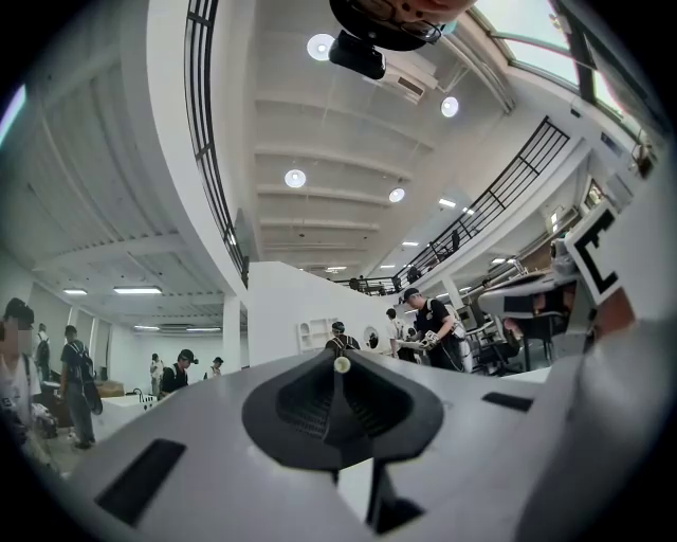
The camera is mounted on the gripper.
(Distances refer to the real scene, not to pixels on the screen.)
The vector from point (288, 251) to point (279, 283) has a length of 4.47m.
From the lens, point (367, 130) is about 4.01m away.
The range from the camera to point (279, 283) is 4.15m.
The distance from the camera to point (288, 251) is 8.28m.
